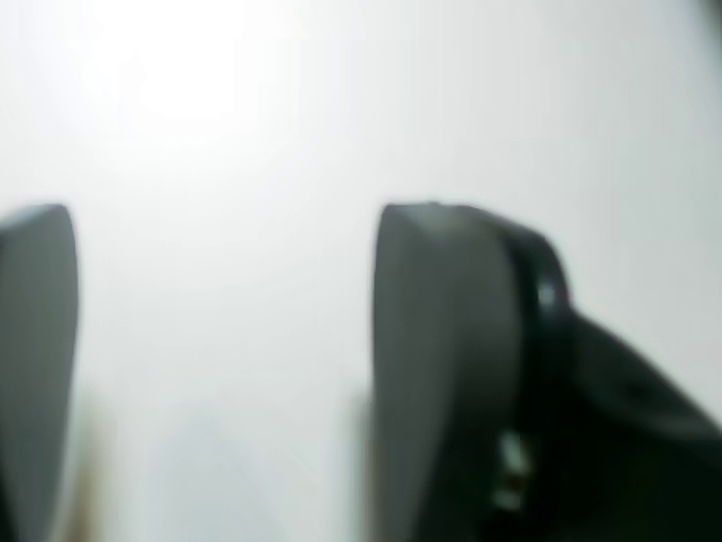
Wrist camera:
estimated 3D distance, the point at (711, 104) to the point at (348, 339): 0.08 m
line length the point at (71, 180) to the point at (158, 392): 0.04 m
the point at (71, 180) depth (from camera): 0.14 m
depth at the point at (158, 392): 0.14 m
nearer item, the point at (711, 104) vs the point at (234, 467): The point at (234, 467)
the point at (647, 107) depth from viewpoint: 0.16 m
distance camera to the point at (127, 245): 0.14 m
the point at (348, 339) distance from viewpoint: 0.14 m
